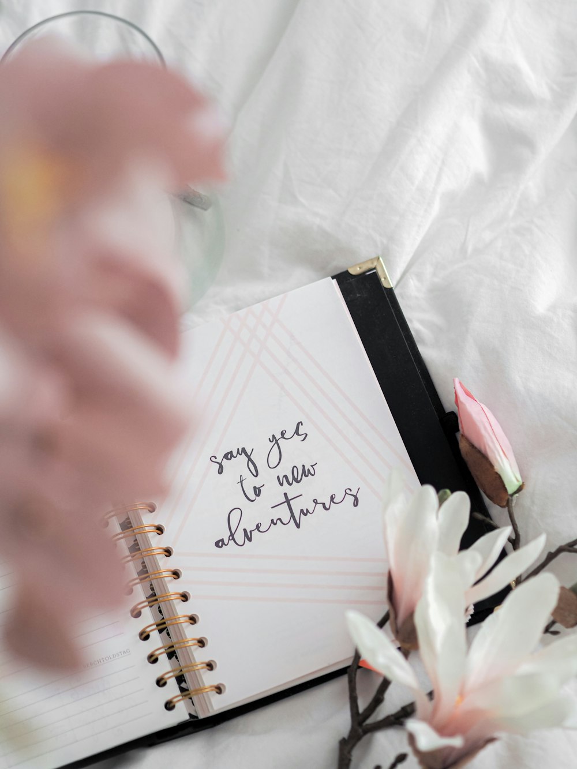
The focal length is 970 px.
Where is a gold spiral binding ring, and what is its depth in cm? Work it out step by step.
Location: (167, 625)
Edge pixels: (138, 634), (196, 615)
Size in pixels = √((196 - 138)² + (634 - 615)²) = 61 px
Actual size ≈ 3.3 cm
Depth = focal length · actual size / size in pixels = 970 · 3.3 / 61 = 52.5 cm
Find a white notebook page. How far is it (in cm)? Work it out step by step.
Location: (268, 515)
Edge pixels: (268, 690), (295, 291)
Size in pixels = √((295 - 268)² + (690 - 291)²) = 400 px
Actual size ≈ 22.4 cm
Depth = focal length · actual size / size in pixels = 970 · 22.4 / 400 = 54.3 cm
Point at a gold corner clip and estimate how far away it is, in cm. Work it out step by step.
Location: (373, 266)
Edge pixels: (353, 265), (390, 278)
Size in pixels = √((390 - 353)² + (278 - 265)²) = 39 px
Actual size ≈ 2.4 cm
Depth = focal length · actual size / size in pixels = 970 · 2.4 / 39 = 59.7 cm
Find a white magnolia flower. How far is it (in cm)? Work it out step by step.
Location: (441, 537)
Edge pixels: (385, 541), (530, 565)
Size in pixels = √((530 - 385)² + (565 - 541)²) = 147 px
Actual size ≈ 6.2 cm
Depth = focal length · actual size / size in pixels = 970 · 6.2 / 147 = 40.9 cm
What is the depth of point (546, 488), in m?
0.539
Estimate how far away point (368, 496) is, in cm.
53.9
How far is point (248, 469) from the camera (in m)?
0.550
